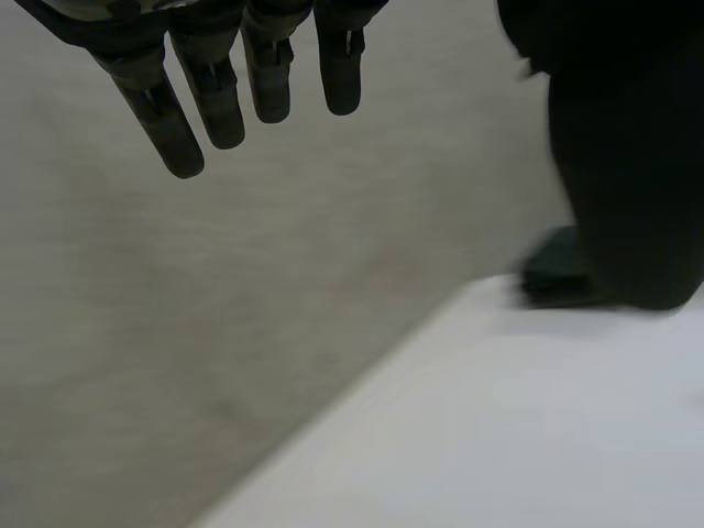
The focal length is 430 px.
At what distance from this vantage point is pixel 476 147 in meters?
1.07

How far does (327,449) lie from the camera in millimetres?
601

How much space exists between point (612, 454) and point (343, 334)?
0.46 metres

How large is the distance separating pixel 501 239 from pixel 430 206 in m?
0.25

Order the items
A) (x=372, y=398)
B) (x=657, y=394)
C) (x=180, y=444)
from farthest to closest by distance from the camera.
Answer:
(x=372, y=398), (x=180, y=444), (x=657, y=394)

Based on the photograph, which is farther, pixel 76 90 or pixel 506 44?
pixel 506 44

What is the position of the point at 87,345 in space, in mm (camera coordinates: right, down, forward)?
(-326, 96, 526)

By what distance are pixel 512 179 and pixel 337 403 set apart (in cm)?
77.0

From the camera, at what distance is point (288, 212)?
2.382 ft

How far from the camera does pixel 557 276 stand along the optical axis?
25.01 inches

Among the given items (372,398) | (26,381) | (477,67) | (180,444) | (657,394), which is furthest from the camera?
(477,67)

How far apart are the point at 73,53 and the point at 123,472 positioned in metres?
0.55

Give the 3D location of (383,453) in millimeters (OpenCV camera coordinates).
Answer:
(37, 225, 520)

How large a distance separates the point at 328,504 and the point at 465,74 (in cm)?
103.2

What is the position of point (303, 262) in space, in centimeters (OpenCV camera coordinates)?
(-8.4, -0.9, 72.6)

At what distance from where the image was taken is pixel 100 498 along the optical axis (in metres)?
0.51

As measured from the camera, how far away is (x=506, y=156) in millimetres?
1147

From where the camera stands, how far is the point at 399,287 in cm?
84.4

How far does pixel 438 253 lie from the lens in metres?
0.93

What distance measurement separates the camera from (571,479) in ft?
1.16

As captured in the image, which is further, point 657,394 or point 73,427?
point 73,427

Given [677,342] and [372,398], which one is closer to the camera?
[677,342]

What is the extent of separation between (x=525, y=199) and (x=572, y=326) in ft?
2.15
